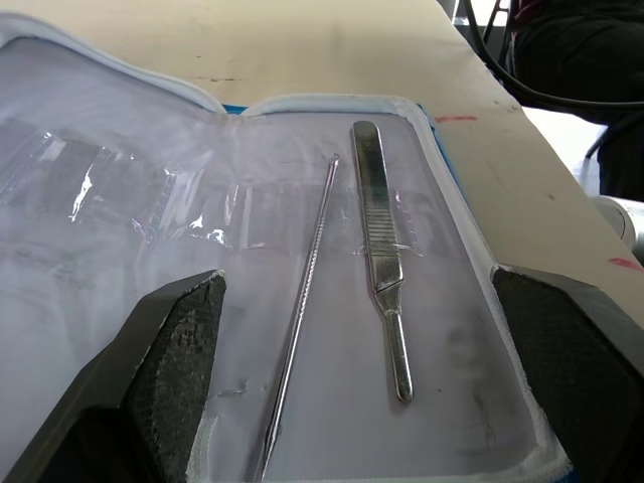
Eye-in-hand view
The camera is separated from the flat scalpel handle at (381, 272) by 10.7 centimetres.
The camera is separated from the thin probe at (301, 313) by 9.8 centimetres.
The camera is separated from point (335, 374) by 8.7 centimetres.
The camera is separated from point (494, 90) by 21.1 centimetres.
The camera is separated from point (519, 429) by 7.9 centimetres.
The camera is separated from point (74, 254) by 10.4 centimetres.
